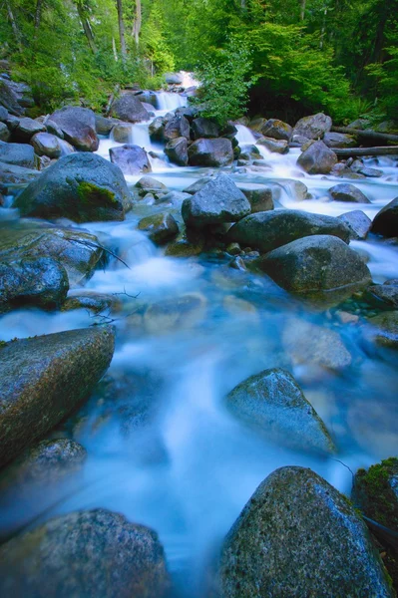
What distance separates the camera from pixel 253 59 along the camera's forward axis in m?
15.1

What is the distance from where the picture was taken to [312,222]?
4949mm

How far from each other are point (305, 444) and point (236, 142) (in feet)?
42.3

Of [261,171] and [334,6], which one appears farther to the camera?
[334,6]

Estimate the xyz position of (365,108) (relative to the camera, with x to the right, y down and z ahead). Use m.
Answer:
(8.86, -10.16, 16.78)

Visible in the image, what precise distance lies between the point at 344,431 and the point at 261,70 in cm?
1815

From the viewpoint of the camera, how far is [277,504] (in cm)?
142

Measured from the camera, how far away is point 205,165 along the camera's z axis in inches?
464

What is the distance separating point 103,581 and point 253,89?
1994 cm

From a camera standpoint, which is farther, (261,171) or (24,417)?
(261,171)

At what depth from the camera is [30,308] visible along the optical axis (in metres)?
3.24

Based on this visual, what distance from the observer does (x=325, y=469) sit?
213cm

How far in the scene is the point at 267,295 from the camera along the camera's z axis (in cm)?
440

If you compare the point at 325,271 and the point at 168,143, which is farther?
the point at 168,143

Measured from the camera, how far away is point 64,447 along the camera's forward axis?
1.99 meters

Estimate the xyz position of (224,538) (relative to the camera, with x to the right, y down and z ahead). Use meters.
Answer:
(0.14, 1.27, 1.67)

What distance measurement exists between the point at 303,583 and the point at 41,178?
20.3 ft

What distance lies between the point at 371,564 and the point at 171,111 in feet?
64.6

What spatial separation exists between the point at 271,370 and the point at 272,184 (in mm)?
6689

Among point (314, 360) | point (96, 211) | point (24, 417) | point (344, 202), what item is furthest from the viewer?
point (344, 202)

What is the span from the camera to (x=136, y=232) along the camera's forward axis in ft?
17.9

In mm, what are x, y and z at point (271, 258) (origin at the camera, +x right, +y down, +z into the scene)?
(1072, -595, 4645)

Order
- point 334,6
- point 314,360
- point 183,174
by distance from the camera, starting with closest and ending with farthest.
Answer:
point 314,360 → point 183,174 → point 334,6
